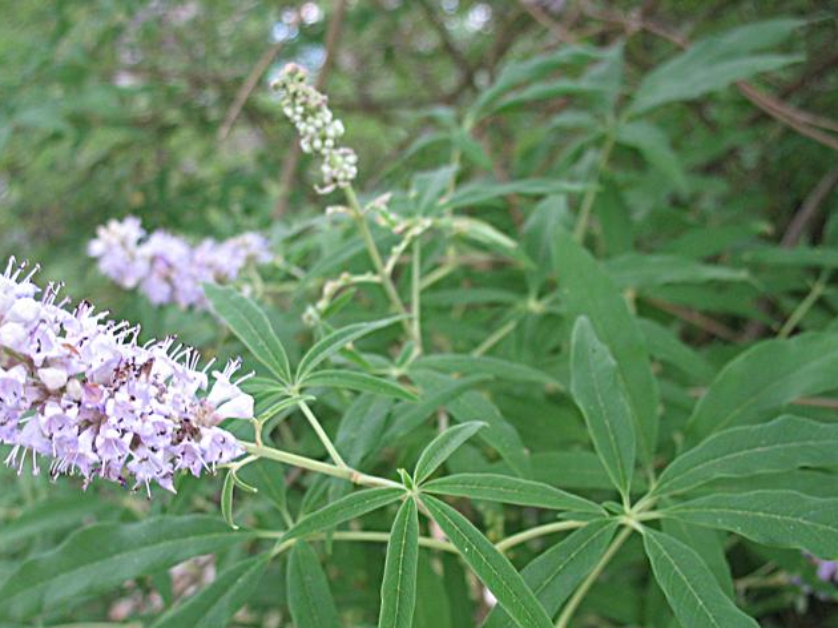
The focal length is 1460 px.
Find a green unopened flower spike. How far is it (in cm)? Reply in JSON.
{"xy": [315, 127], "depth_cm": 39.2}
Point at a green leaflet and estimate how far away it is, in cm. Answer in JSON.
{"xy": [108, 560], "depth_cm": 37.2}
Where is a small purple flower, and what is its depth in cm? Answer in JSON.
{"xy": [77, 382], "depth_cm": 31.6}
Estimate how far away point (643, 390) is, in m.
0.40
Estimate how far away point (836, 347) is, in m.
0.39
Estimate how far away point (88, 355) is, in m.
0.32
